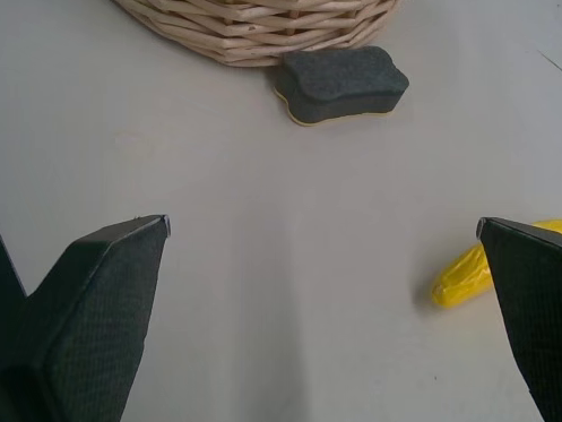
**Question:** Find the distance between the surface at (x=169, y=196) and the camera. Give it in mm. Leave out the unit.
**Answer:** 194

**Question:** Let me check the distance from the surface at (x=169, y=196) to the surface at (x=399, y=330). Give it in mm. Leave out the unit.
**Answer:** 113

**Question:** Find out if the surface at (x=395, y=234) is farther than 410 millimetres from the camera
(Y/N)
**Answer:** N

**Question:** Please estimate how far the surface at (x=395, y=234) lies from the surface at (x=413, y=248). Give it in mm. Leave out the unit.
**Answer:** 10

**Question:** Figure out whether the surface at (x=329, y=413) or the surface at (x=413, y=248) is nearer the camera.
**Answer:** surface at (x=329, y=413)

**Question:** How far from the camera would you say the surface at (x=399, y=330) is, in mm? Leave out the unit.
**Answer:** 182

